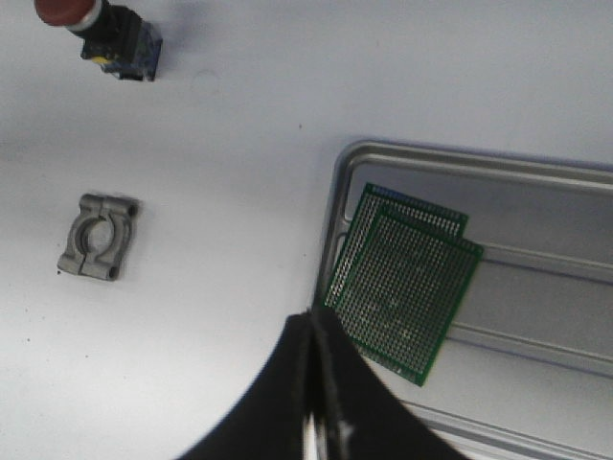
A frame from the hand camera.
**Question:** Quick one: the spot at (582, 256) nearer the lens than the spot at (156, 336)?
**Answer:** yes

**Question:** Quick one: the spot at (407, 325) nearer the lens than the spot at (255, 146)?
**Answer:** yes

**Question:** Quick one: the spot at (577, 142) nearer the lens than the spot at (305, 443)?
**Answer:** no

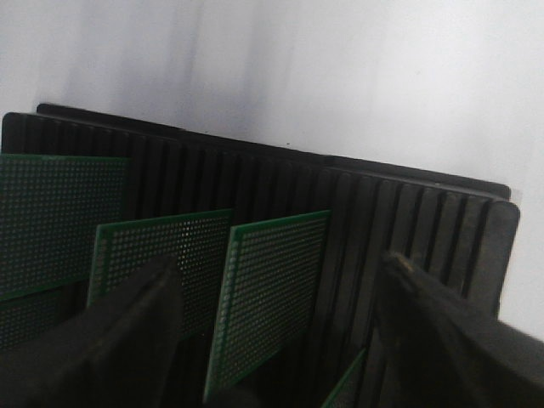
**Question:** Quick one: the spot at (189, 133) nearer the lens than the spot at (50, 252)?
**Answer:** no

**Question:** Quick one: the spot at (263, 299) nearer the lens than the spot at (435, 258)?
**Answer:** yes

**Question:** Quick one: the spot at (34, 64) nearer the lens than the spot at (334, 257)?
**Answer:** no

